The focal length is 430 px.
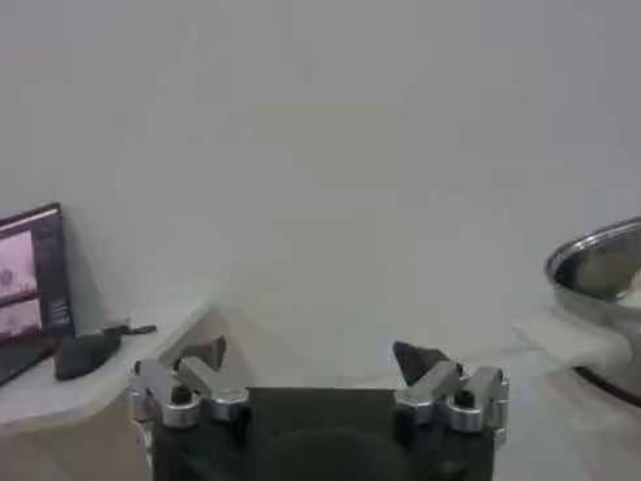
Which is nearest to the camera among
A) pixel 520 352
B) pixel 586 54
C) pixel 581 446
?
pixel 581 446

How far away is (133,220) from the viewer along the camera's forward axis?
78.0 centimetres

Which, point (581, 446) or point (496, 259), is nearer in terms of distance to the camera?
point (581, 446)

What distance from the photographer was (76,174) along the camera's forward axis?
786 millimetres

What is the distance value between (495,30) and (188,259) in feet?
2.009

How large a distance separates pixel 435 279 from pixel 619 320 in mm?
409

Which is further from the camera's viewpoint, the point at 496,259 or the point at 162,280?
the point at 162,280

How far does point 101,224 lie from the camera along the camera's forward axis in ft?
2.593

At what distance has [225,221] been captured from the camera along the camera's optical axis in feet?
2.474

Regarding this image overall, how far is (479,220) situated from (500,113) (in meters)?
0.161

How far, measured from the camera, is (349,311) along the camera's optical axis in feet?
2.443

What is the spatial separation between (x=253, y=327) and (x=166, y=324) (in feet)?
0.533

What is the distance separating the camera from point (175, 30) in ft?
2.359

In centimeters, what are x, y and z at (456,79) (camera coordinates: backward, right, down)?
(-65.8, 20.2, -24.1)

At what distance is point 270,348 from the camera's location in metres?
0.776

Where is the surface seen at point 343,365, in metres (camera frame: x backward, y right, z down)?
(-0.761, 0.040, 0.219)

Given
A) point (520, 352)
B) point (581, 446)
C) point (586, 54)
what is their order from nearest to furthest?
1. point (581, 446)
2. point (586, 54)
3. point (520, 352)

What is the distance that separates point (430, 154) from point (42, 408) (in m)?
0.621

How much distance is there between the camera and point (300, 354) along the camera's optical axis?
77.0cm

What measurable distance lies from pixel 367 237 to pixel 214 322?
320mm

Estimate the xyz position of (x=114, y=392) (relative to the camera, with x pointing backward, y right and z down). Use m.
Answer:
(-0.468, -0.233, 0.172)

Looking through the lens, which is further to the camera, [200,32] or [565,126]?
[200,32]

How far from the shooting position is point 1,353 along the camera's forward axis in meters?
0.729
